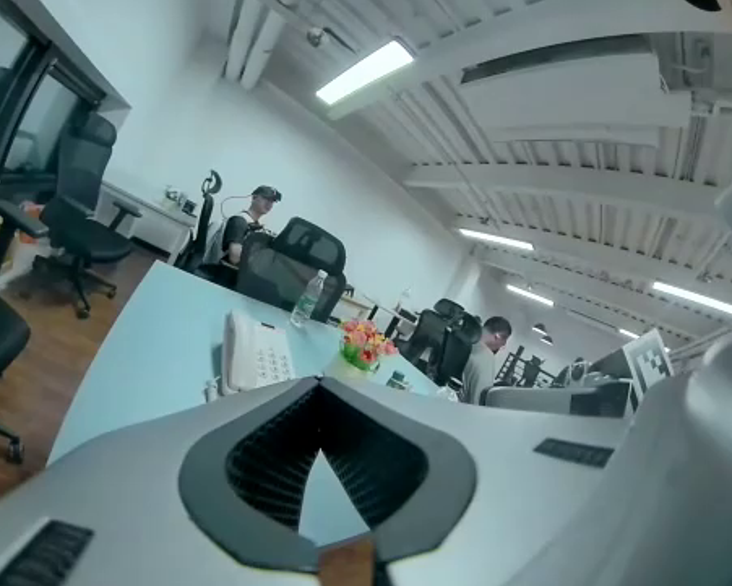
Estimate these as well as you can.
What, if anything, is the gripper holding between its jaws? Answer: Nothing that can be seen
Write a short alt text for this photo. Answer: A gripper's view of a desk in an office with a beamed white ceiling.
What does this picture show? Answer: A tilted wide-angle view from a gripper shows an office with a pale blue table, several black office chairs and two people in the background.
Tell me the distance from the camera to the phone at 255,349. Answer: 1.6 ft
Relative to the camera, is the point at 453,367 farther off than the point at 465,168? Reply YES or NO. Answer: NO
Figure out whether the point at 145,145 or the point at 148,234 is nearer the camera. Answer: The point at 145,145
